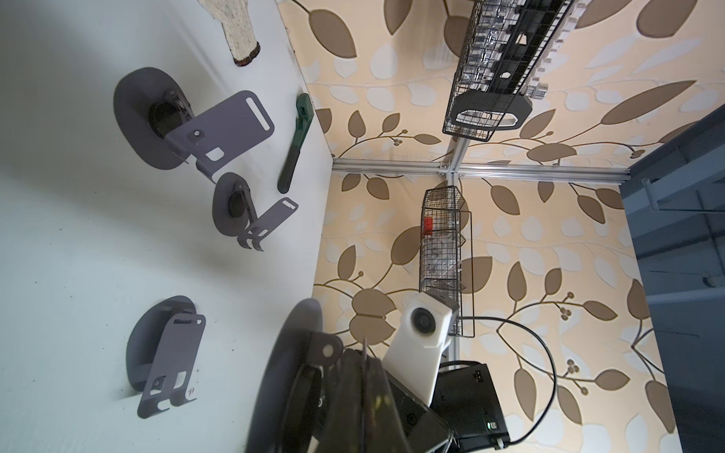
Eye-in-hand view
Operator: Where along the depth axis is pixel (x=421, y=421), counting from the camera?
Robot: 20.7 cm
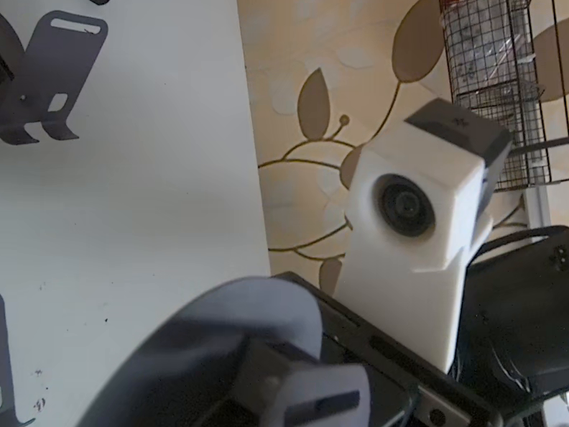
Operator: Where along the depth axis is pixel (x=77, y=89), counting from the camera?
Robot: 36.7 cm
